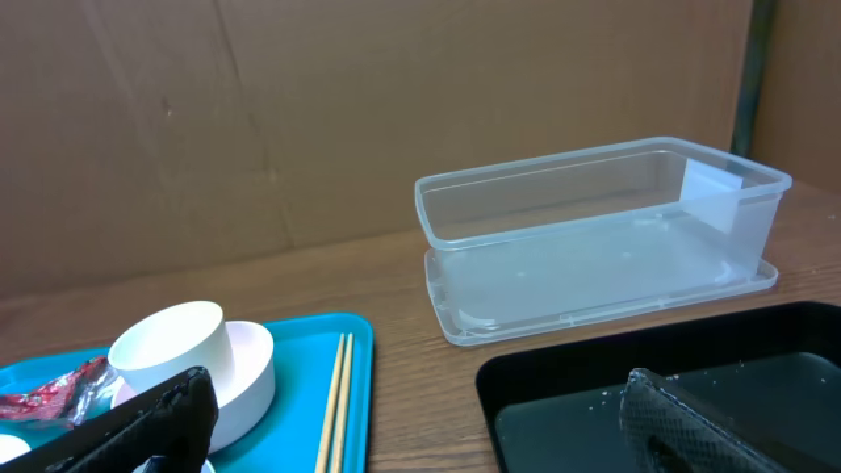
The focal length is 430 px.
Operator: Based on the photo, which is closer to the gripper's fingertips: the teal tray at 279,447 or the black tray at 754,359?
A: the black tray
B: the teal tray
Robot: B
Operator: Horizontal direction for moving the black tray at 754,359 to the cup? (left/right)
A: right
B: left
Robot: B
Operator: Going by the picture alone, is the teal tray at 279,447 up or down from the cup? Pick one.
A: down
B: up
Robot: A
